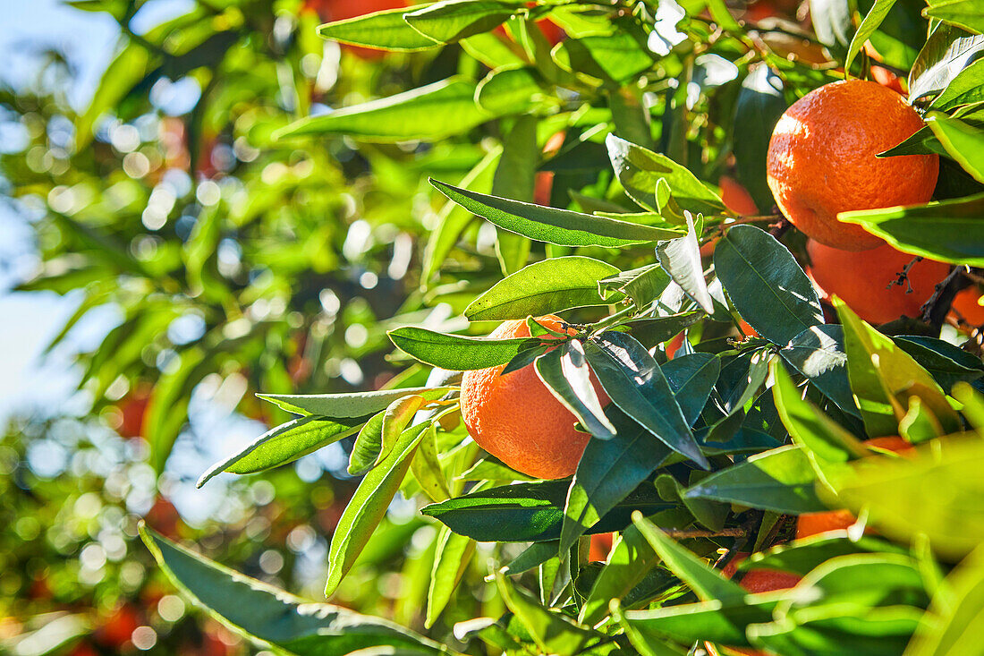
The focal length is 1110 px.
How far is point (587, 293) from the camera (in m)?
0.441
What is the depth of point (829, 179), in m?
0.428
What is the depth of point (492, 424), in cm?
42.9
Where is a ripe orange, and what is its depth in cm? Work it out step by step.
Location: (845, 160)
Endpoints: (786, 216), (906, 104)
Span in the image = √((906 − 786)² + (216 − 104)²) = 164 px
Real span ≈ 6.4 cm
Depth = focal length × real span ÷ span in the image = 1110 × 6.4 ÷ 164 = 43.3 cm
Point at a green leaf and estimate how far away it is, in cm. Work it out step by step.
Location: (530, 512)
Endpoints: (424, 515), (672, 505)
Span in the image = √((672 − 424)² + (515 − 505)²) = 248 px
Real span ≈ 9.5 cm
Depth = focal length × real span ÷ span in the image = 1110 × 9.5 ÷ 248 = 42.5 cm
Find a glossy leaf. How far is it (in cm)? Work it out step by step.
Location: (551, 221)
Endpoints: (431, 183), (673, 234)
Span in the image = √((673 − 431)² + (234 − 183)²) = 247 px
Real span ≈ 9.3 cm
Depth = focal length × real span ÷ span in the image = 1110 × 9.3 ÷ 247 = 41.8 cm
